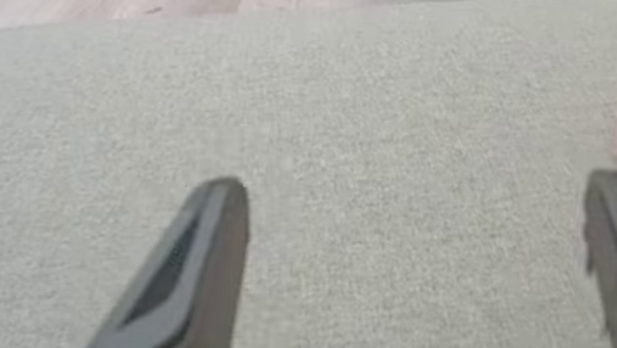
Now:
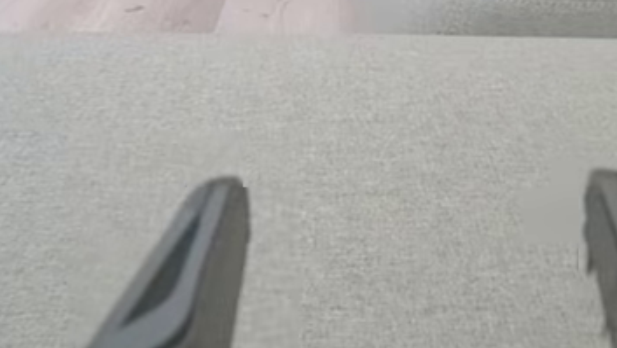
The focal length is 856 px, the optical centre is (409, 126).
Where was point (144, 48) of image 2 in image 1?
[163, 28]
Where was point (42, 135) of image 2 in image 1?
[72, 109]
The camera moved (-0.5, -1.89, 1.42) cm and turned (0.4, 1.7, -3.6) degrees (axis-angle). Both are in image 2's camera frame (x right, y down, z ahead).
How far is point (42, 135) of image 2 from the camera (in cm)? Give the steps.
Match in image 1: (72, 109)
Lens distortion: small
With the camera's turn undone = (72, 109) rotated by (-0.4, -1.7, 3.6) degrees = (44, 93)
Parallax in y = 93 − 135 = -42 px
Pixels from centre = 93 − 126 = -33 px
Depth = (focal length × move down − pixels from centre × move ahead) ÷ parallax = (856 × (-1.89) − (-33) × 1.42) ÷ (-42) = (-1617.84 − (-46.86)) ÷ (-42) = -1570.98 ÷ (-42) = 37.4 cm
